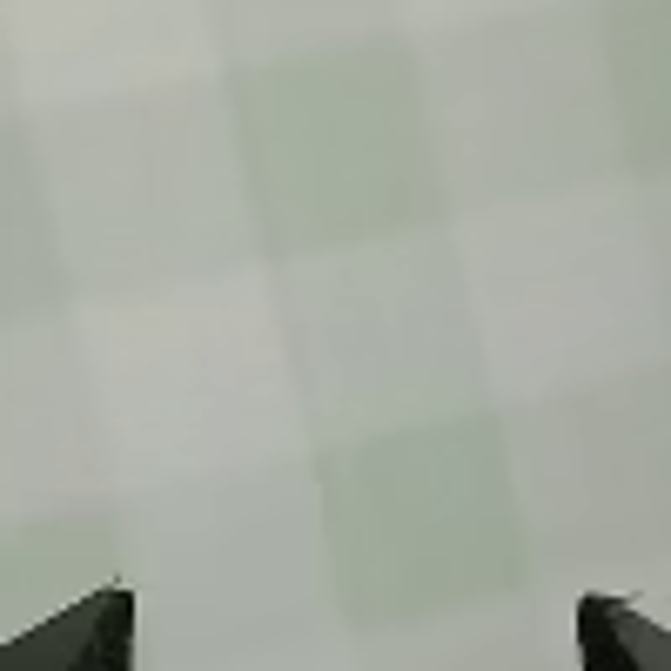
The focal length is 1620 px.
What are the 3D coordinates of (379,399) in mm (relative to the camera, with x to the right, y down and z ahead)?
(9, 13, 334)

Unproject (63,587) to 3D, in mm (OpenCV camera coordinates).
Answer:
(-55, 51, 324)

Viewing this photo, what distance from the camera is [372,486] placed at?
33.3cm

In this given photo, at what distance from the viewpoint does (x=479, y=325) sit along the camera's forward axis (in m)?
0.337

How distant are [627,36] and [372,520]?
4.56 inches

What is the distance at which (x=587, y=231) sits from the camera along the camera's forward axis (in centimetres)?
34.1

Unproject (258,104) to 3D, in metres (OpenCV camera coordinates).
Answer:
(-0.016, -0.048, 0.334)

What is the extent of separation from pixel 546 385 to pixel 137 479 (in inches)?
3.43

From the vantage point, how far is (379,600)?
0.332 metres

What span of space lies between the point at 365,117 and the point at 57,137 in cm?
6.3

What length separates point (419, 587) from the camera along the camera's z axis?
1.092ft

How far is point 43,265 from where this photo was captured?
328 mm

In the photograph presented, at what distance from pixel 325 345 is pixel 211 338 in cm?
2.3

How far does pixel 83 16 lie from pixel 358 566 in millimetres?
125

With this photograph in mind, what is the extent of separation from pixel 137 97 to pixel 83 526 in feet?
0.288

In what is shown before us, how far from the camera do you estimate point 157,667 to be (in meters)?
0.326

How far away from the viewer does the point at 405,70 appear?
338mm

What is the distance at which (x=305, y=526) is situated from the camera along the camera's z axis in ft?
1.085
